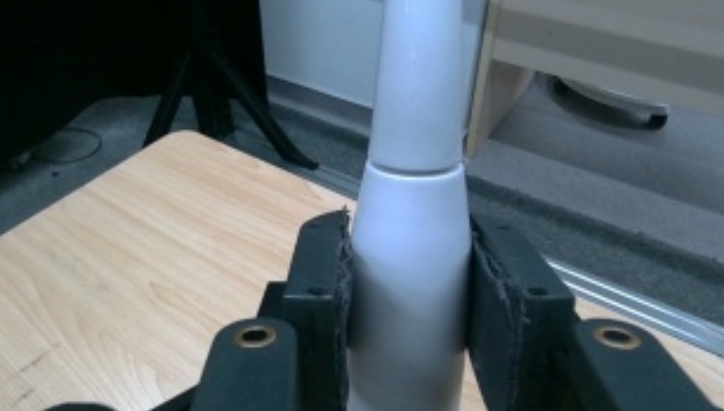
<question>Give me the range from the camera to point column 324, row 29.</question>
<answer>Roughly 158 centimetres.</answer>
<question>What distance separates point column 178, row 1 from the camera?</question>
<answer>Roughly 131 centimetres.</answer>
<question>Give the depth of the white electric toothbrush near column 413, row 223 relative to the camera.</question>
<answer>Roughly 9 centimetres.</answer>
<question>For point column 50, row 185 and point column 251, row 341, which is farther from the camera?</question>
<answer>Point column 50, row 185.</answer>
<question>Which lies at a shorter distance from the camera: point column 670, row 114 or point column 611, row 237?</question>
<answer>Point column 611, row 237.</answer>
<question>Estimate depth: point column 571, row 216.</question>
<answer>Roughly 136 centimetres.</answer>
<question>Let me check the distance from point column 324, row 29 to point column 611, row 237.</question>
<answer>Roughly 101 centimetres.</answer>
